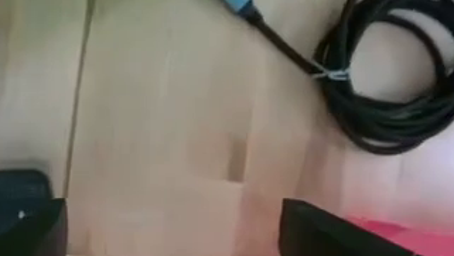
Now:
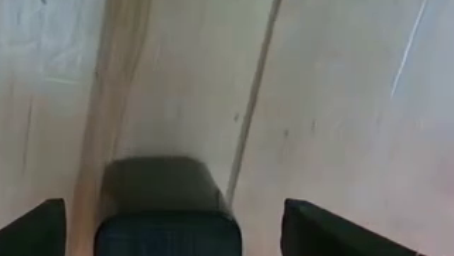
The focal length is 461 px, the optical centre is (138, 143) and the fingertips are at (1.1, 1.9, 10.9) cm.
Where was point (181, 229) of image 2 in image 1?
[15, 182]
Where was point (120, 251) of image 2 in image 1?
out of view
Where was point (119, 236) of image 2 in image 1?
out of view
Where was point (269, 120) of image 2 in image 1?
[85, 135]
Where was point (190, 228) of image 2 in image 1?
[20, 181]
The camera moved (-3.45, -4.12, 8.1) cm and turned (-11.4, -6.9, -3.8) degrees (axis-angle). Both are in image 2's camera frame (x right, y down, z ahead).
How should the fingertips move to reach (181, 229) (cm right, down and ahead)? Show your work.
In image 1: (15, 182)
Lens distortion: small
Corrected for the turn = (15, 182) rotated by (11.4, 6.9, 3.8) degrees = (73, 84)
Shift in y = 84 - 229 = -145 px
Pixels from centre = 84 - 143 = -59 px
Depth = (focal length * move down - pixels from centre * move ahead) / shift = (461 * (-4.12) - (-59) * 8.1) / (-145) = (-1899.32 - (-477.9)) / (-145) = -1421.42 / (-145) = 9.8 cm
Right of the camera = (x - centre x) * depth / focal length = (181 - 138) * 9.8 / 461 = 0.9 cm
Down from the camera = (y - centre y) * depth / focal length = (229 - 143) * 9.8 / 461 = 1.8 cm
From the fingertips = (right, down, depth) - fingertips = (0.9, 1.8, 9.8) - (1.1, 1.9, 10.9) = (-0.2, -0.1, -1.1) cm
Would the fingertips close on that exact spot? yes
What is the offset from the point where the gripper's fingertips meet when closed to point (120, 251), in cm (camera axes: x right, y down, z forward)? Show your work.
In image 1: out of view, so can't triangulate
Estimated depth ≈ 9.7 cm
Right of the camera = (x - centre x) * depth / focal length = (120 - 138) * 9.7 / 461 = -0.4 cm
Down from the camera = (y - centre y) * depth / focal length = (251 - 143) * 9.7 / 461 = 2.3 cm
From the fingertips = (right, down, depth) - fingertips = (-0.4, 2.3, 9.7) - (1.1, 1.9, 10.9) = (-1.5, 0.4, -1.2) cm
Would the fingertips close on that exact spot? yes
